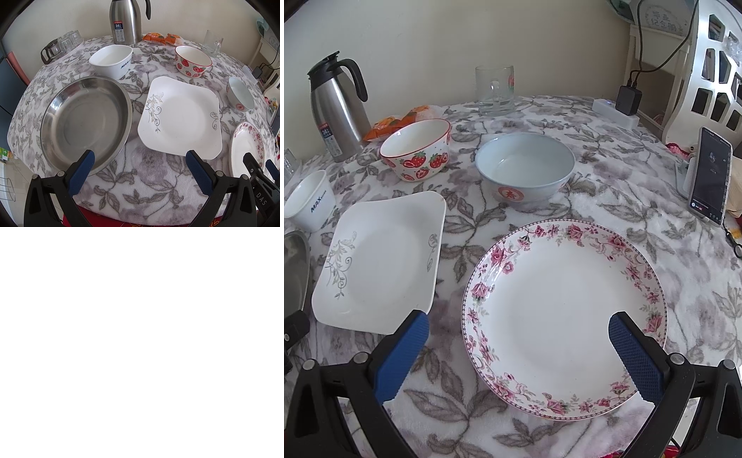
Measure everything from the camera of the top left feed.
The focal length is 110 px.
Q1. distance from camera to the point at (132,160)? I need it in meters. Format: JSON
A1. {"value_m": 0.184}

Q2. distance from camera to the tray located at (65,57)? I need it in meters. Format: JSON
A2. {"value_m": 0.365}

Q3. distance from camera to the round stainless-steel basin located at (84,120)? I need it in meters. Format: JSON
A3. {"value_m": 0.221}

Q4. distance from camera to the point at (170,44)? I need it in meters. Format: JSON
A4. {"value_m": 0.348}

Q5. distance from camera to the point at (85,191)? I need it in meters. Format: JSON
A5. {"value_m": 0.155}

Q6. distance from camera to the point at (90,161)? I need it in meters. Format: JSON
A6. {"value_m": 0.094}

